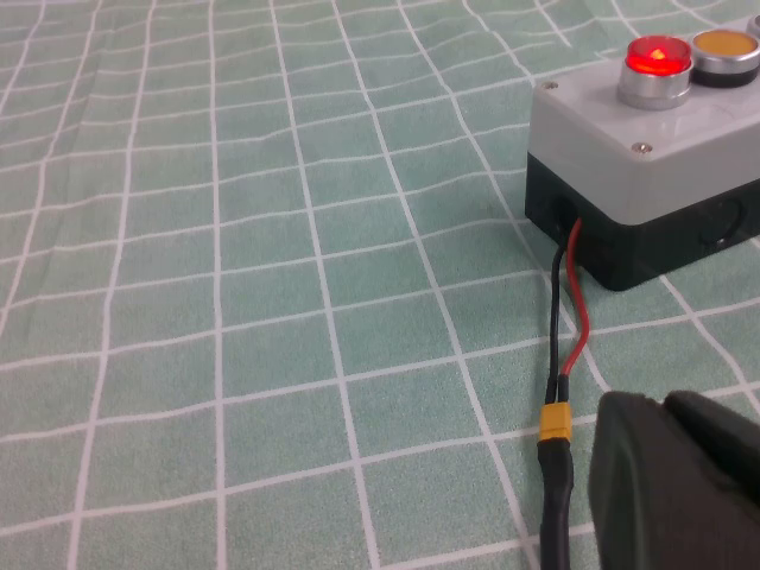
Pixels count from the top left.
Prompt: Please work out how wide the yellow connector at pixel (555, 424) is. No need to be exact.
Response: 1 cm

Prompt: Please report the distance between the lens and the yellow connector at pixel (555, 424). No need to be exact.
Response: 25 cm

